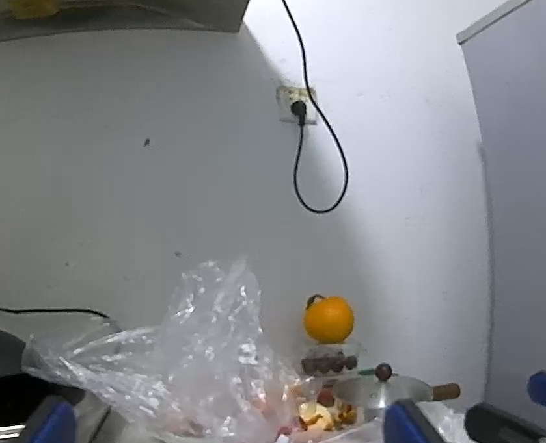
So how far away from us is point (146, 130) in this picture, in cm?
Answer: 80.0 cm or so.
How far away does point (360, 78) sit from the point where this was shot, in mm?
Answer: Estimated at 963 mm.
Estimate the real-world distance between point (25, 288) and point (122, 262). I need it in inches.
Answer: I get 8.5 in.
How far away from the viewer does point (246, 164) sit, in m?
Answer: 0.847 m from the camera.
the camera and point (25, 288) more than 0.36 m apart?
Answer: Yes.
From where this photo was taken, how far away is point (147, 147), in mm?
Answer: 796 mm from the camera.
